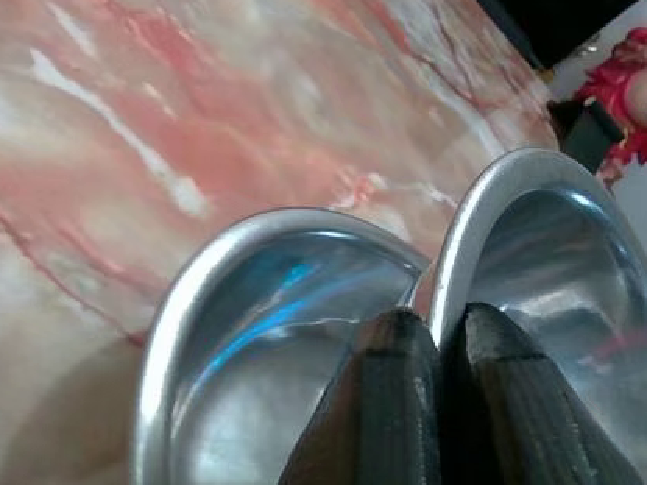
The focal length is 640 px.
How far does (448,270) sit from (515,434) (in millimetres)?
36

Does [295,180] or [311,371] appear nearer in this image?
[311,371]

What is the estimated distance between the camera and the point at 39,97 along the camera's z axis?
21.3 centimetres

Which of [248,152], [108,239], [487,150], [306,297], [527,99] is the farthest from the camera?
[527,99]

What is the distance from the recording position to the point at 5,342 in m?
0.16

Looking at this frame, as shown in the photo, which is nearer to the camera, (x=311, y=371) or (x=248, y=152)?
(x=311, y=371)

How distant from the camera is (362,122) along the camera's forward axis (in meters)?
0.37

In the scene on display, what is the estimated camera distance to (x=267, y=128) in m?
0.29

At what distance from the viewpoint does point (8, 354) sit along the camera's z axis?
0.516 ft

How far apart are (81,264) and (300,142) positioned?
14.4 centimetres

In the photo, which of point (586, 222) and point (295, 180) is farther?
point (295, 180)

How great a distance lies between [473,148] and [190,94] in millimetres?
279

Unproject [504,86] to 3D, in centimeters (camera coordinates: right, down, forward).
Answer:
(19.5, -16.8, 67.8)

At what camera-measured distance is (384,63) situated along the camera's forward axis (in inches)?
17.61

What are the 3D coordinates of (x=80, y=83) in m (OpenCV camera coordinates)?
(-0.083, -0.054, 0.229)

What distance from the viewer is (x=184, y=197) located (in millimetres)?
230

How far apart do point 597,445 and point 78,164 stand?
18.5cm

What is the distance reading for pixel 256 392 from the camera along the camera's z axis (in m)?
0.20

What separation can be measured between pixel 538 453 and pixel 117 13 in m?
0.26

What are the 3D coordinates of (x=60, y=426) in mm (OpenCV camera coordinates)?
(-63, 44, 154)

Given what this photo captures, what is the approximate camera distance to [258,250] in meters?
0.23

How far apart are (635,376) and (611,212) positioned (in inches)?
1.96

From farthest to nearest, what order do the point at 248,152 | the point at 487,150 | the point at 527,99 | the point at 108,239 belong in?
the point at 527,99
the point at 487,150
the point at 248,152
the point at 108,239
